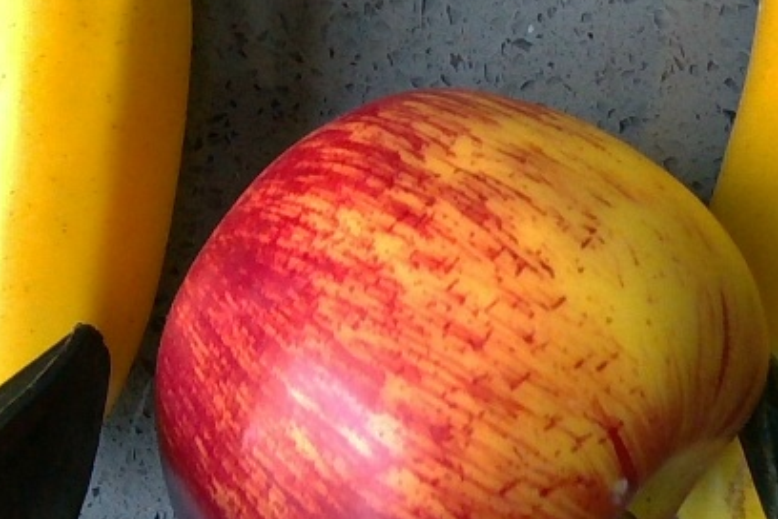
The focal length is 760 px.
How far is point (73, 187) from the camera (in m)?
0.103
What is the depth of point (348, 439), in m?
0.070
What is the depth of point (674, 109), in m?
0.144
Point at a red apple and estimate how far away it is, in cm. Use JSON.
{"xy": [456, 357], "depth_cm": 6.9}
